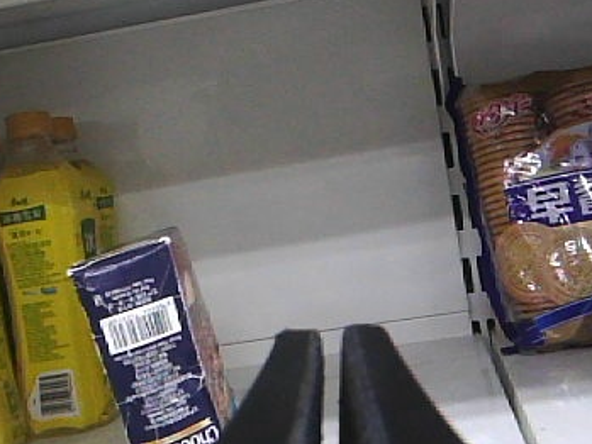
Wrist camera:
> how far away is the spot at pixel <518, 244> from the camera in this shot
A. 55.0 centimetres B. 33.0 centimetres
A
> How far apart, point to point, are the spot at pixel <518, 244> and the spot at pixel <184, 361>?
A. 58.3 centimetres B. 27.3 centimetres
B
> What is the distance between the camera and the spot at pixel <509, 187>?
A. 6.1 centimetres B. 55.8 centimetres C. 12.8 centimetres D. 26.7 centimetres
B
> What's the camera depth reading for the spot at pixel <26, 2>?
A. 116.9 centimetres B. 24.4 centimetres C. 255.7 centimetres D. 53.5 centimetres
D
